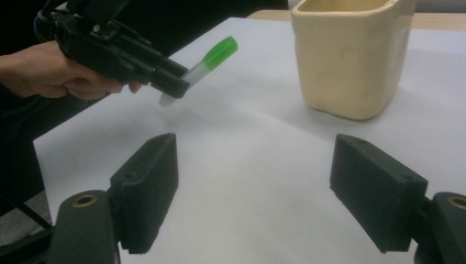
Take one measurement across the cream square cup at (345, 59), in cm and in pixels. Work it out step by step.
Actual size ≈ 9.7 cm
Endpoints: (297, 59), (403, 59)
Size in pixels = 403 − 297 = 106 px
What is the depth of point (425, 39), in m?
0.312
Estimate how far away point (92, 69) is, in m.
0.238
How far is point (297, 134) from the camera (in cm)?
25.9
